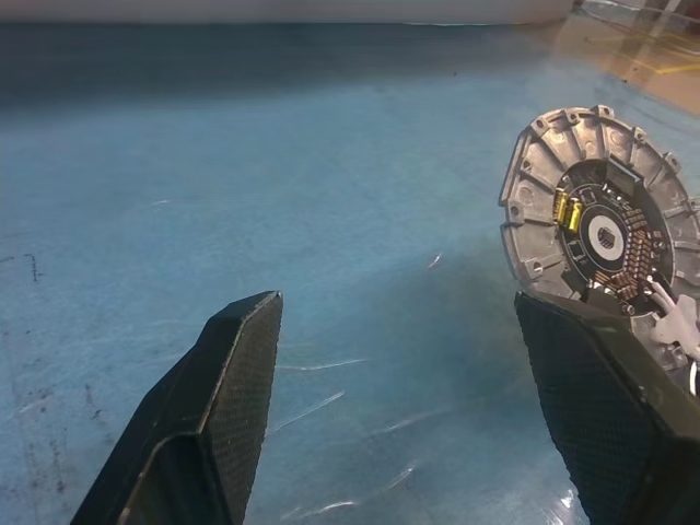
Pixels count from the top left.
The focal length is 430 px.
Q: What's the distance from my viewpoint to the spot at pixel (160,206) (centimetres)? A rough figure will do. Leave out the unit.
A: 21
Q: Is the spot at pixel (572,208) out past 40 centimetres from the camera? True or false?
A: False.
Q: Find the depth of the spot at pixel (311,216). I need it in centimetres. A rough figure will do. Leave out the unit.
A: 23
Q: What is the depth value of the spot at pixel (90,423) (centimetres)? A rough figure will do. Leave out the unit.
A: 14
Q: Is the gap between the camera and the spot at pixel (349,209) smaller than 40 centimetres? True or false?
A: True.
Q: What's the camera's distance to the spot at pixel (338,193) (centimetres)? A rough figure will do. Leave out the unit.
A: 24
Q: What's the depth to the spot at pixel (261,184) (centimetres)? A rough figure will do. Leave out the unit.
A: 24
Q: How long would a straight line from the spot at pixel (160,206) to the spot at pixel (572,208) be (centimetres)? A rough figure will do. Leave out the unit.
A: 18
